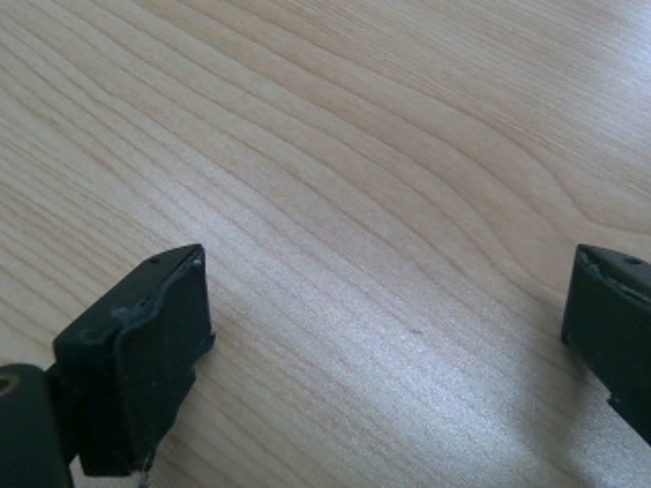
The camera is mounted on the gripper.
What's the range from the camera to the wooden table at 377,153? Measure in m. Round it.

Looks like 0.13 m.

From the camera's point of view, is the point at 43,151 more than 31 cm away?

No.

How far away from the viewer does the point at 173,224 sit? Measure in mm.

Approximately 119 mm.

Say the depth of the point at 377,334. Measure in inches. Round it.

Close to 4 in.

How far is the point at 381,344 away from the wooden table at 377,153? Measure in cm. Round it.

Somewhere around 6 cm.

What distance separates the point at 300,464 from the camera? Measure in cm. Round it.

Depth: 9 cm.

